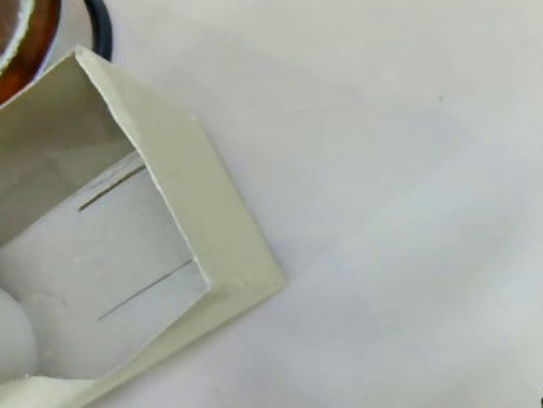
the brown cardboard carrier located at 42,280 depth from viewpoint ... 10 inches
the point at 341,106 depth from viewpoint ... 10 inches
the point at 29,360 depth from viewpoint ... 10 inches
